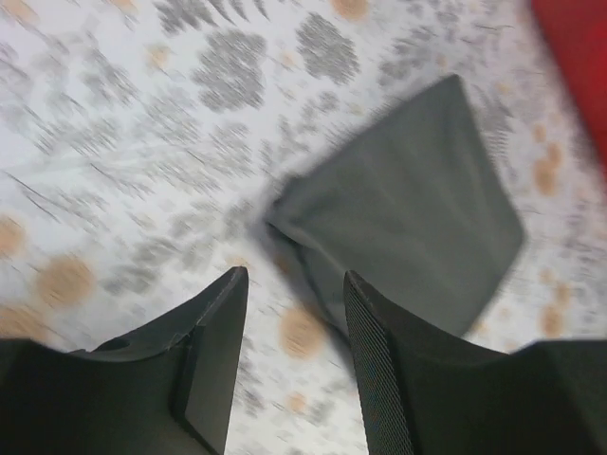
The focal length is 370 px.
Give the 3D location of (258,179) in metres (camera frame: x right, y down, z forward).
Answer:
(-0.027, -0.037, 0.271)

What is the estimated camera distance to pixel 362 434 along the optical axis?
0.102m

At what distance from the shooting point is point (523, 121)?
1.437 ft

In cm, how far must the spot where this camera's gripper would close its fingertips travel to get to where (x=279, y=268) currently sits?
12.4

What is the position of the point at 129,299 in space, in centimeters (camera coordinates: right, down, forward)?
(-10.1, 4.1, 22.4)

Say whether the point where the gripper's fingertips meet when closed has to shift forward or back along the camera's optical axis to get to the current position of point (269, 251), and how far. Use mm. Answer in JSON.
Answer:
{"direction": "forward", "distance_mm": 121}

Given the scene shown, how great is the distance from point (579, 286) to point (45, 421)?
577 millimetres

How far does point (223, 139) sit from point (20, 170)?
4.75 inches

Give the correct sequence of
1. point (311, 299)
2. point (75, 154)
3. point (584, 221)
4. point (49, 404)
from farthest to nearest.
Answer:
point (584, 221)
point (311, 299)
point (75, 154)
point (49, 404)

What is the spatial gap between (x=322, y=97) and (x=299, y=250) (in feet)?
0.423

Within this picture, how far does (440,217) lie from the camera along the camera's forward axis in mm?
356

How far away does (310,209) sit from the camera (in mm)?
281

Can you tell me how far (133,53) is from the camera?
0.237 m

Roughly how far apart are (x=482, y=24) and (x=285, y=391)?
438 mm

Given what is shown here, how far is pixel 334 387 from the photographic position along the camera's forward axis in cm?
28.6

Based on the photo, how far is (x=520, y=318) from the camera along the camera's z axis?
1.320 feet

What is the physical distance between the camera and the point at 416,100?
1.120ft

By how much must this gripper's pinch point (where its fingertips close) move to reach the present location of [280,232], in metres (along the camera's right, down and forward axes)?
(-0.010, -0.017, 0.125)

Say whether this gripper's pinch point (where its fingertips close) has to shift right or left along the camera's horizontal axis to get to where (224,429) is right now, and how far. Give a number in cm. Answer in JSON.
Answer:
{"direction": "left", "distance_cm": 2.0}

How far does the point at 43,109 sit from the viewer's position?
21.1 centimetres

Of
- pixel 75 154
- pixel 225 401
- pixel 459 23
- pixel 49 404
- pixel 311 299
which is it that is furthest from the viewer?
pixel 459 23

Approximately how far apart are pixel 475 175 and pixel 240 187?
0.849 ft

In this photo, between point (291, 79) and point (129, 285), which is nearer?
point (129, 285)

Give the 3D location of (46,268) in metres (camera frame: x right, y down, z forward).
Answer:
(-0.139, 0.021, 0.206)

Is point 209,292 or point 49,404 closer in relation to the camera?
point 49,404

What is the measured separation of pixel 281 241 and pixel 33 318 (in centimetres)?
15.7

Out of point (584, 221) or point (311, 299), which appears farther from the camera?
point (584, 221)
